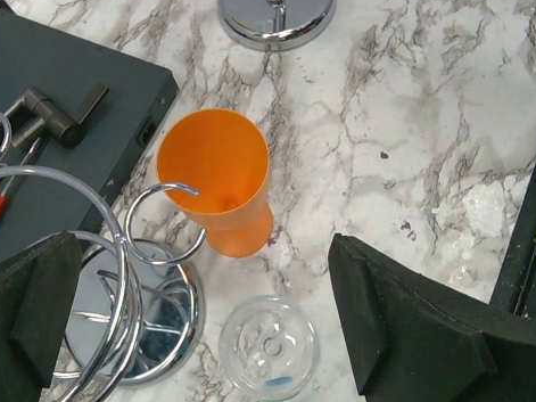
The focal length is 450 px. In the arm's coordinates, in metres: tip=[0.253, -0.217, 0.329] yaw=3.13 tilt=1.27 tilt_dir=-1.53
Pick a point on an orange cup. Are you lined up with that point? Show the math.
Orange cup: pixel (215, 153)
Spot straight below the gripper: (259, 319)
Error right in the image ~ -0.032 m
Error up in the image ~ 0.136 m
Image right, in the arm's axes = (cos(yaw), sin(yaw)) = (cos(3.13), sin(3.13)) = (-1.000, 0.012)
Image up, in the arm's axes = (-sin(yaw), cos(yaw)) = (-0.012, -1.000)
Move = error right * image right + error up * image up = -0.032 * (-1.000, 0.012) + 0.136 * (-0.012, -1.000) = (0.030, -0.136) m
Target = tip + move = (0.253, -0.217) + (0.030, -0.136) = (0.283, -0.353) m
Distance to move = sqrt(0.030**2 + (-0.136)**2) = 0.139 m
Lined up (within 0.02 m)? 0.139 >= 0.02, so no
